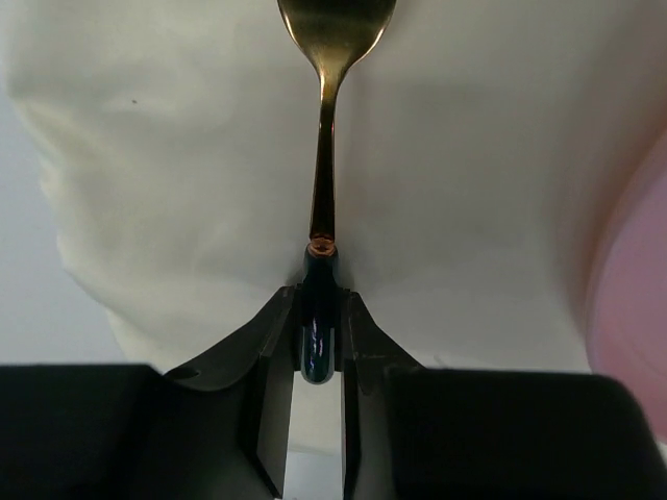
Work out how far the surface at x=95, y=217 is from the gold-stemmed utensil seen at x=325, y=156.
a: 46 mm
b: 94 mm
b: 94 mm
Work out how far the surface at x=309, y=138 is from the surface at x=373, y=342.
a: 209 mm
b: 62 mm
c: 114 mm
b: 62 mm
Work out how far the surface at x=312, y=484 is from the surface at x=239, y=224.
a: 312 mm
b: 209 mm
b: 209 mm
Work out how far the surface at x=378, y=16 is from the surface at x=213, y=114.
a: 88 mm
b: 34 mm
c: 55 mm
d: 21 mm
c: 55 mm
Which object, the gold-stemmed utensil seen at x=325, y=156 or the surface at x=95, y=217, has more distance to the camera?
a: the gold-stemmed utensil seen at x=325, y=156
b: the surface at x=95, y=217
b: the surface at x=95, y=217
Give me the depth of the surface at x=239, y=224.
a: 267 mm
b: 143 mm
b: 143 mm
